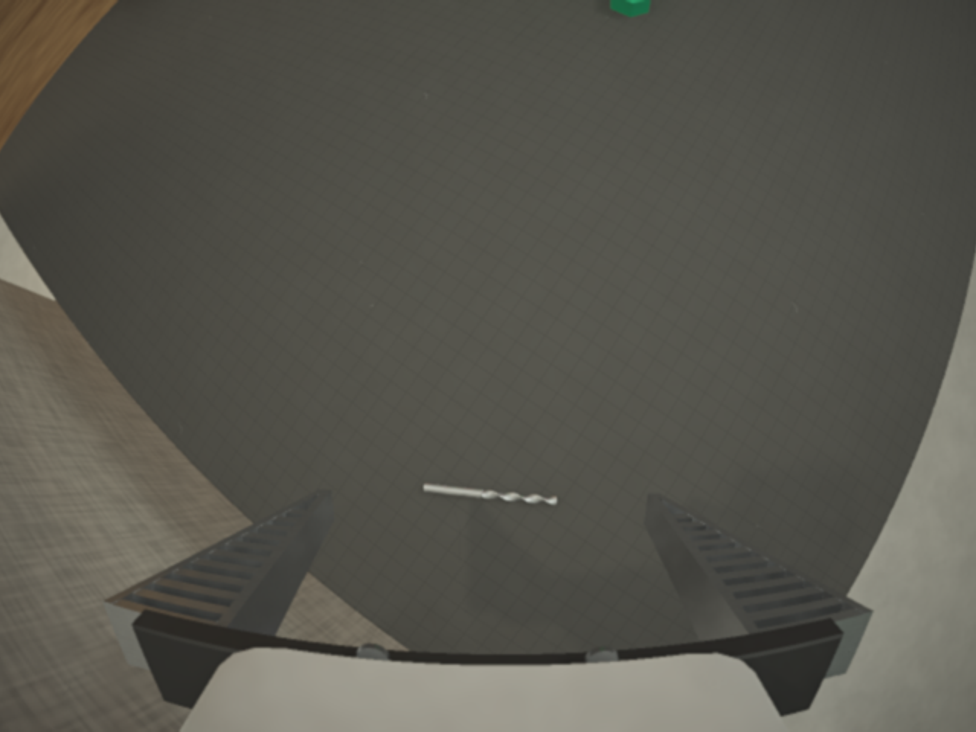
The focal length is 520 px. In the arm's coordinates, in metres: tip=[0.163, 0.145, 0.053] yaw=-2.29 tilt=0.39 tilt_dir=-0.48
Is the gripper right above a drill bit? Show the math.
Drill bit: pixel (485, 493)
Where the gripper would land: (508, 491)
Offset right in the picture ~ -0.011 m
Offset up in the picture ~ -0.001 m
Picture right, in the arm's axes = (cos(yaw), sin(yaw)) = (cos(-2.29), sin(-2.29)) = (-0.659, -0.752)
Picture up, in the arm's axes = (-sin(yaw), cos(yaw)) = (0.752, -0.659)
Move = offset right * picture right + offset up * picture up = -0.011 * (-0.659, -0.752) + (-0.001) * (0.752, -0.659) = (0.006, 0.009) m
Goal = tip + move = (0.163, 0.145) + (0.006, 0.009) = (0.169, 0.154) m
Distance to move = sqrt(0.006**2 + 0.009**2) = 0.011 m
Lined up (within 0.02 m)? 0.011 < 0.02, so yes
